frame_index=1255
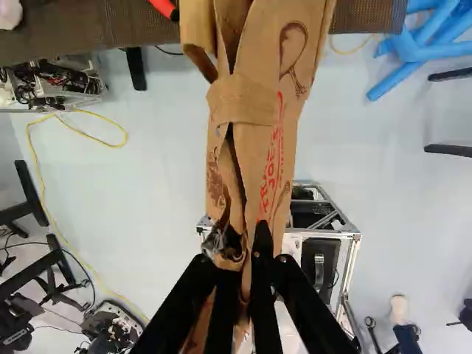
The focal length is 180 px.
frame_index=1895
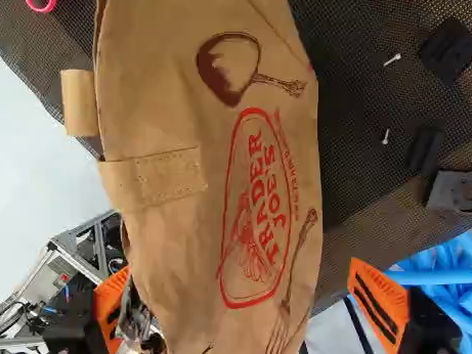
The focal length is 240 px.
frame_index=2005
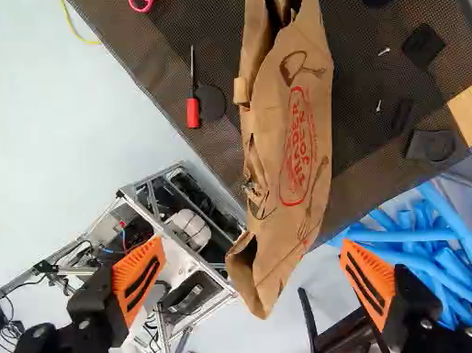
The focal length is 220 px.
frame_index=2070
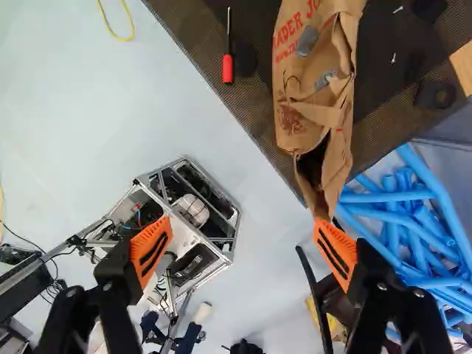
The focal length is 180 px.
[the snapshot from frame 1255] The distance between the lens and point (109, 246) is 1499 mm.
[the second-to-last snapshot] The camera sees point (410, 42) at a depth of 426 mm.
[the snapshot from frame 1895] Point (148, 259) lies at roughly 118 mm from the camera.
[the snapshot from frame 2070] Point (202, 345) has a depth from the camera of 1931 mm.
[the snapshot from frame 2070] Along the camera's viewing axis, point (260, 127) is 510 mm out.
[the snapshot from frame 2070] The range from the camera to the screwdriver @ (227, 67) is 447 mm.
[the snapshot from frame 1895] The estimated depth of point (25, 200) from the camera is 1280 mm.
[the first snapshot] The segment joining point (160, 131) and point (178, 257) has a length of 982 mm.
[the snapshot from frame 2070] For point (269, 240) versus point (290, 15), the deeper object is point (269, 240).
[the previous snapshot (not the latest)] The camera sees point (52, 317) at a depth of 1812 mm.
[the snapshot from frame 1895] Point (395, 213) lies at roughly 386 mm from the camera.
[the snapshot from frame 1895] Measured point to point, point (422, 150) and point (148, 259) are 413 mm apart.
